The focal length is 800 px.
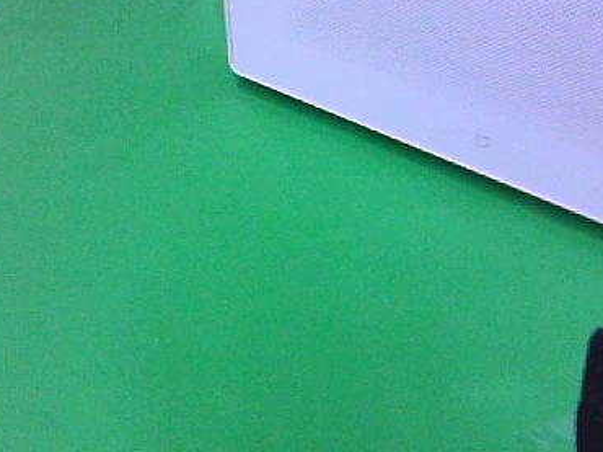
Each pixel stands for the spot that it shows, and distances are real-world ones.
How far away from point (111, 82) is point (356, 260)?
0.232m

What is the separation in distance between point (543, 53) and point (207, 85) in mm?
276

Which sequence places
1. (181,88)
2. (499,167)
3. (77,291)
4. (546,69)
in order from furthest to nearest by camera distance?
1. (181,88)
2. (77,291)
3. (499,167)
4. (546,69)

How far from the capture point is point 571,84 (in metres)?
0.343

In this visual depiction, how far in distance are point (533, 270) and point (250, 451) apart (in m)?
0.185

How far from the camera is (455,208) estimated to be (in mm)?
484

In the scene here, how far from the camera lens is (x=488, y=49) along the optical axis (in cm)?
36.7

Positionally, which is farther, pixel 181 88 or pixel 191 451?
pixel 181 88

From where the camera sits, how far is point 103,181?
0.504 metres

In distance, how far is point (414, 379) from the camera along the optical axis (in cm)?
41.3

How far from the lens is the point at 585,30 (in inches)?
12.68

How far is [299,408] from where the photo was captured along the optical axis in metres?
0.403

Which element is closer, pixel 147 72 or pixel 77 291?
pixel 77 291

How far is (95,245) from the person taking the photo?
47.2 centimetres

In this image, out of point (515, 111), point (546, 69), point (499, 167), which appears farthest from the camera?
point (499, 167)

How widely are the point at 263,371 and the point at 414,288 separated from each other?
0.317ft

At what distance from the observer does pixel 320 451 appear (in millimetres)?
389

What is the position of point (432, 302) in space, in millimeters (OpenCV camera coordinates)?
(71, 41, 442)

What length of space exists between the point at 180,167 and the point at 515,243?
0.210 metres

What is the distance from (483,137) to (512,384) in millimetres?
123

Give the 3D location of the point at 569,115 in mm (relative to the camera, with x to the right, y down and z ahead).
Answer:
(116, -48, 353)

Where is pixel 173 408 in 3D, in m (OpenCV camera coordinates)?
(-0.064, 0.091, 0.404)

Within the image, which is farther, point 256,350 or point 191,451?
point 256,350
